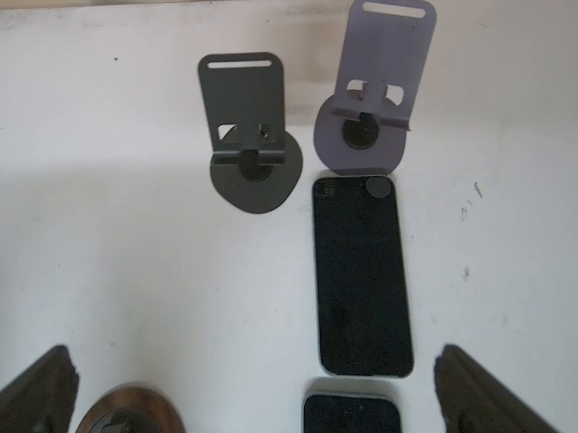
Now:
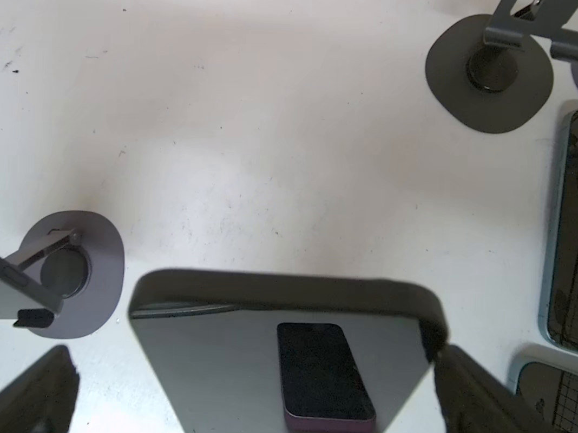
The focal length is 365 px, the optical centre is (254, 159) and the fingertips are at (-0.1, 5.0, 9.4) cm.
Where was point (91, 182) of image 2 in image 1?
out of view
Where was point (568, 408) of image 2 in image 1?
[342, 428]
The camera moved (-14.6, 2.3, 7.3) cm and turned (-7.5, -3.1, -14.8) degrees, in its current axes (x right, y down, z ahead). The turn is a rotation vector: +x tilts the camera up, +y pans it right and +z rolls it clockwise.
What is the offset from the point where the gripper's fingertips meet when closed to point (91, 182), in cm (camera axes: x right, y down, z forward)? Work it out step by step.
Match in image 1: out of view, so can't triangulate
Estimated depth ≈ 27.4 cm
Right of the camera = (x − centre x) × depth / focal length = (91 − 254) × 27.4 / 365 = -12.2 cm
Down from the camera = (y − centre y) × depth / focal length = (182 − 159) × 27.4 / 365 = 1.7 cm
Offset = (right, down, depth) − fingertips = (-12.2, 1.7, 27.4) − (-0.1, 5.0, 9.4) = (-12.1, -3.3, 18.0) cm
Is that point where the fingertips would close? no
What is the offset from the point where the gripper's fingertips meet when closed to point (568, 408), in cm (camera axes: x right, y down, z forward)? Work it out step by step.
Match in image 1: (342, 428)
Lens distortion: small
With the camera's turn undone = (342, 428) rotated by (7.5, 3.1, 14.8) degrees = (294, 377)
Parallax in x = 294 − 568 = -274 px
Pixels from centre = 294 − 254 = 40 px
Depth = (focal length × move right − pixels from centre × move ahead) / parallax = (365 × (-14.6) − 40 × 7.3) / (-274) = (-5329 − 292) / (-274) = -5621 / (-274) = 20.5 cm
Right of the camera ≈ 17.7 cm
Down from the camera ≈ 13.3 cm
Offset = (right, down, depth) − fingertips = (17.7, 13.3, 20.5) − (-0.1, 5.0, 9.4) = (17.8, 8.3, 11.1) cm
Is that point where the fingertips would close? no
